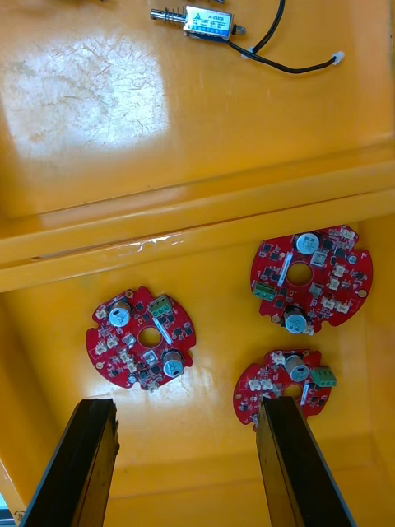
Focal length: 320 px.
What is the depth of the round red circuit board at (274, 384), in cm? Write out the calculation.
Physical span ≈ 7.1 cm
Edge pixels: (235, 390), (313, 380)
Span in pixels = √((313 - 235)² + (390 - 380)²) = 79 px
Distance = focal length × physical span / span in pixels = 320 × 7.1 / 79 = 28.8 cm
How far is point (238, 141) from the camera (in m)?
0.234
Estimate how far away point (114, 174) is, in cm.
24.4
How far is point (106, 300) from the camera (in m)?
0.274
